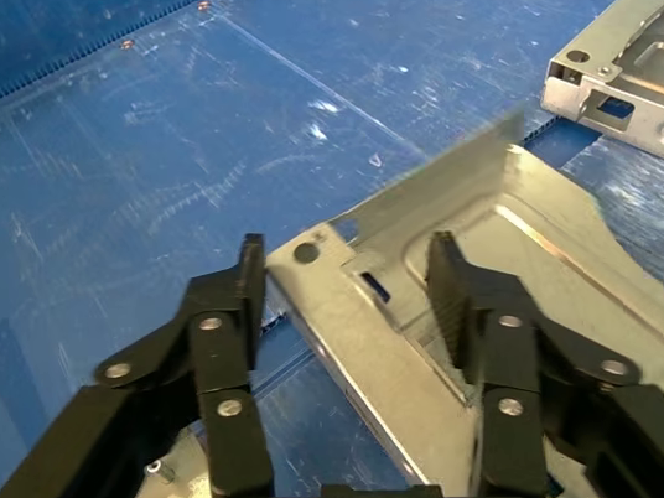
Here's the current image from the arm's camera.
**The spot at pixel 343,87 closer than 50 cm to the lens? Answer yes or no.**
yes

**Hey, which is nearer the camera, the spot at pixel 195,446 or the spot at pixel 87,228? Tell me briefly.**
the spot at pixel 195,446

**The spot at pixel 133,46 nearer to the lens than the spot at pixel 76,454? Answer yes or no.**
no

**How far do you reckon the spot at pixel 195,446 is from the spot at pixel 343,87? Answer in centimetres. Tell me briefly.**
Approximately 15.8 cm.

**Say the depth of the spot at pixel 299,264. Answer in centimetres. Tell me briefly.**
I'd estimate 16.3 cm.

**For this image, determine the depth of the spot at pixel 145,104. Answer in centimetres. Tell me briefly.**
24.1 cm.

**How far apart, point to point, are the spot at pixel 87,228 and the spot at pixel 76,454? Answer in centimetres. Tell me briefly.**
It's about 13.7 cm.

